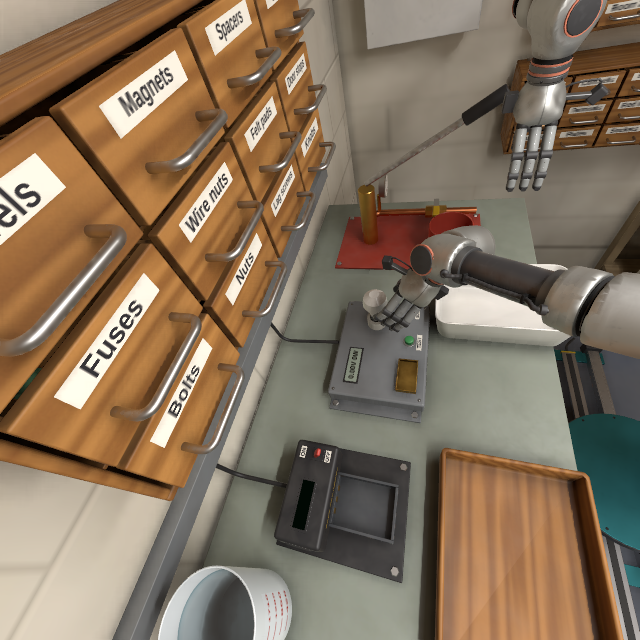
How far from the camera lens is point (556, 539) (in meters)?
0.543

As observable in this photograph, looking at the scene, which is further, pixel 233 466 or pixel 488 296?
pixel 488 296

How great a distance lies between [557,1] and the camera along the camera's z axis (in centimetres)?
45.2

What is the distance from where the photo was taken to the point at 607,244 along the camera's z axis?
5.487 ft

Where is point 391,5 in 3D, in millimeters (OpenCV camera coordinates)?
(229, -1009, 1023)

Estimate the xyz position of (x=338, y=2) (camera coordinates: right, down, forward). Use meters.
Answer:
(0.067, -1.151, 1.156)

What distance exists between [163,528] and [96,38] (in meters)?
0.630

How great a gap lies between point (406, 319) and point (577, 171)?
1.393 meters

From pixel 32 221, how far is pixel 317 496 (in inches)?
23.40

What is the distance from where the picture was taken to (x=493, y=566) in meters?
0.539

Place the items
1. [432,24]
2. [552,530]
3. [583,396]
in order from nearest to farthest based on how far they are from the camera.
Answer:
[552,530] < [432,24] < [583,396]

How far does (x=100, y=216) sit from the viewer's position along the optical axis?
20.7cm

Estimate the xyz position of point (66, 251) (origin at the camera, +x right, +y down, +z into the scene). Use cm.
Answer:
(-15.0, -4.1, 18.9)

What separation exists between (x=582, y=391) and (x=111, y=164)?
6.197ft

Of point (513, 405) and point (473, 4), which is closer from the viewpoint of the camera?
point (513, 405)

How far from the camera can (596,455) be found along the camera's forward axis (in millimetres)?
1128

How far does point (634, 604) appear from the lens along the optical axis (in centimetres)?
107.1

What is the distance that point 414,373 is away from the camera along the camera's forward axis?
2.401 feet

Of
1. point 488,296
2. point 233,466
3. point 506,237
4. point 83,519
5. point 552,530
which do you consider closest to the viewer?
point 83,519

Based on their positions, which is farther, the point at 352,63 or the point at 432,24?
the point at 352,63

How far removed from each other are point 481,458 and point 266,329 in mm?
529

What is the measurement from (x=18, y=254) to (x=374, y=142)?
1.639 metres

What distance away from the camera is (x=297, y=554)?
2.004ft
